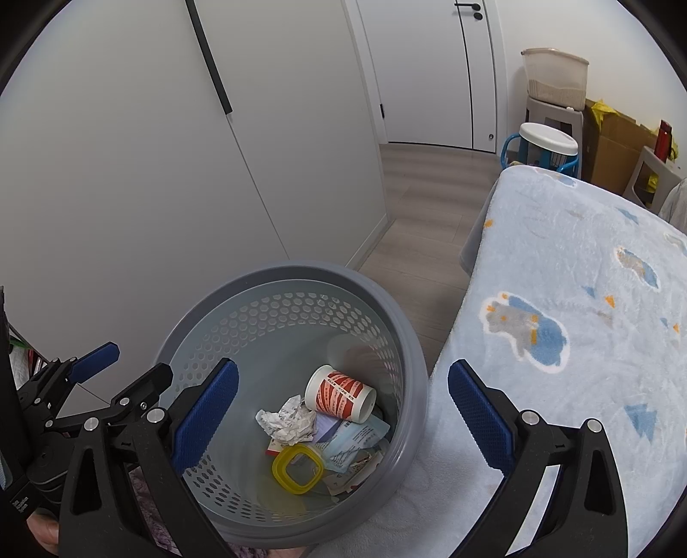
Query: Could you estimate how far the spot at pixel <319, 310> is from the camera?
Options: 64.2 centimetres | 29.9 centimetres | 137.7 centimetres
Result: 29.9 centimetres
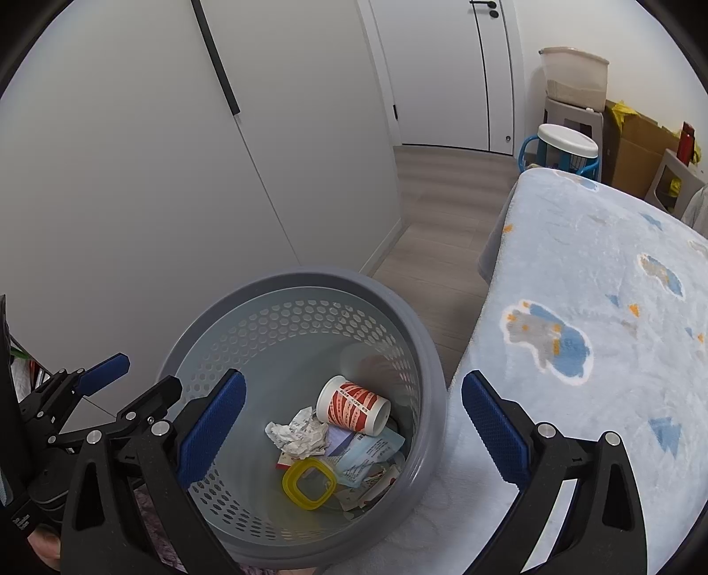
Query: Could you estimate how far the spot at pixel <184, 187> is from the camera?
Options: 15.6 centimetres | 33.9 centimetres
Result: 33.9 centimetres
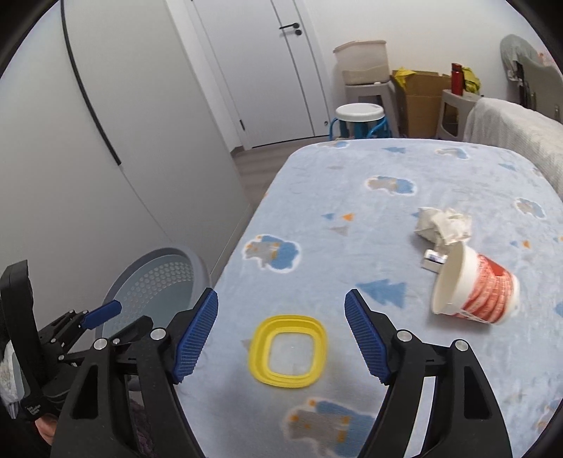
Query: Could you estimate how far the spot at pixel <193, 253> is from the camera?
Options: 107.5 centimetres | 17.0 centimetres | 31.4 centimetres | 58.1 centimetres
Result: 31.4 centimetres
